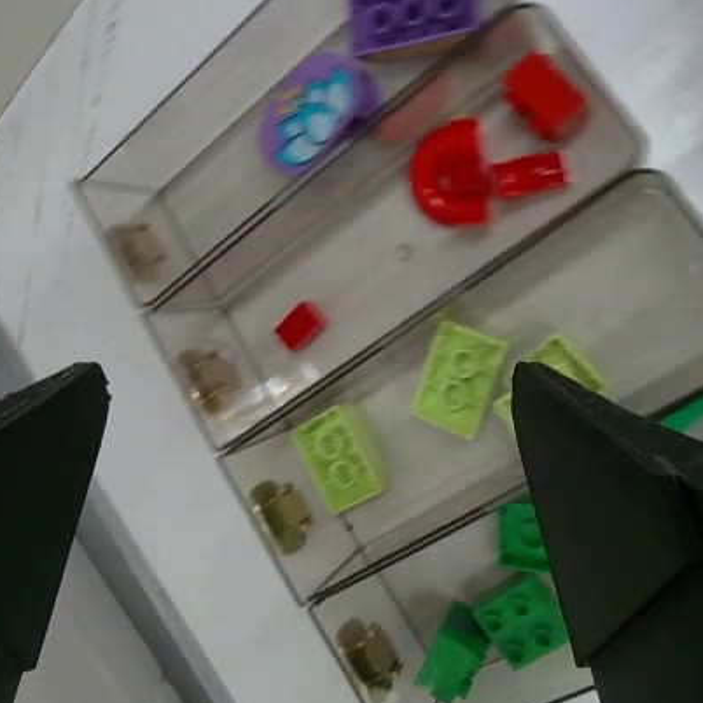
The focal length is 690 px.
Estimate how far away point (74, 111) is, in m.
0.44
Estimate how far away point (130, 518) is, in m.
0.43
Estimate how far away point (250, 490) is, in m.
0.33
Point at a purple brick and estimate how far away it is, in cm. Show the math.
Position in the image: (413, 14)
Opposite edges: (350, 32), (477, 0)
Apparent size = √((477 - 350)² + (32 - 0)²) = 131 px
True size ≈ 6.2 cm
Distance from the camera = focal length × true size / apparent size = 690 × 6.2 / 131 = 32.7 cm
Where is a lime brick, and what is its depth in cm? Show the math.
Position in the image: (334, 443)
Opposite edges: (321, 415), (364, 501)
Apparent size = √((364 - 321)² + (501 - 415)²) = 96 px
True size ≈ 4.8 cm
Distance from the camera = focal length × true size / apparent size = 690 × 4.8 / 96 = 34.5 cm
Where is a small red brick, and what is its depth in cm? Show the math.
Position in the image: (541, 93)
Opposite edges: (525, 117), (566, 79)
Apparent size = √((566 - 525)² + (117 - 79)²) = 56 px
True size ≈ 2.2 cm
Distance from the camera = focal length × true size / apparent size = 690 × 2.2 / 56 = 27.1 cm
